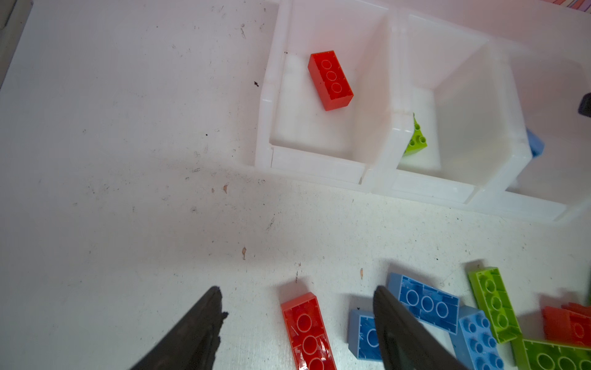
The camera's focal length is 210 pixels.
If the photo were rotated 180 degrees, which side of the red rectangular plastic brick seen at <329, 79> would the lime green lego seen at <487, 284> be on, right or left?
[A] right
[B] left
B
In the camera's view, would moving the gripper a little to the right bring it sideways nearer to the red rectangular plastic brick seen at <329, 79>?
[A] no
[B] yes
B
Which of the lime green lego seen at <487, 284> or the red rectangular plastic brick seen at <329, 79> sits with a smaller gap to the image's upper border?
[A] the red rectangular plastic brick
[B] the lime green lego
A
